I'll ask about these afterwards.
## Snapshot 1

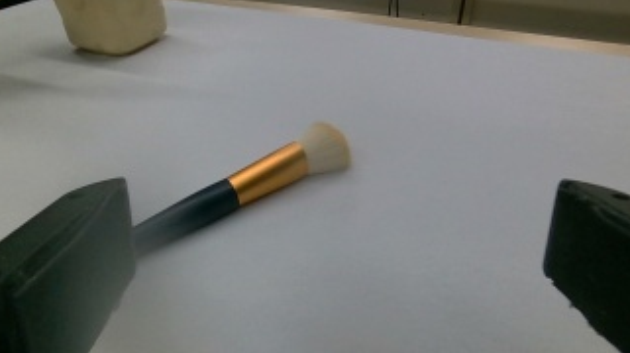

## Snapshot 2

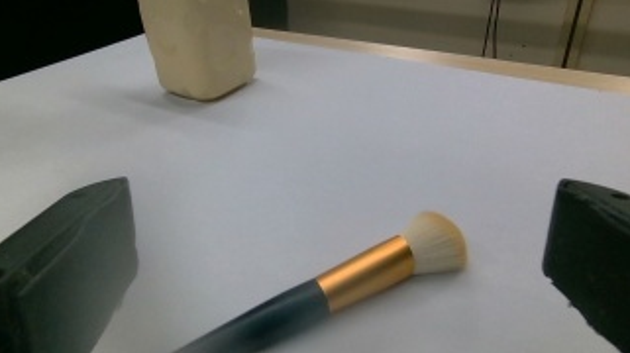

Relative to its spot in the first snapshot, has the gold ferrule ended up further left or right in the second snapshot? Right.
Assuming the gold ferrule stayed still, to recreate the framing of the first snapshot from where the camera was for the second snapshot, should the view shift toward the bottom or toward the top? Toward the bottom.
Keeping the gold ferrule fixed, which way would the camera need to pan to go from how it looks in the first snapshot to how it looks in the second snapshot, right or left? Left.
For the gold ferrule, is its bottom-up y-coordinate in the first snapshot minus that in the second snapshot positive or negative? Positive.
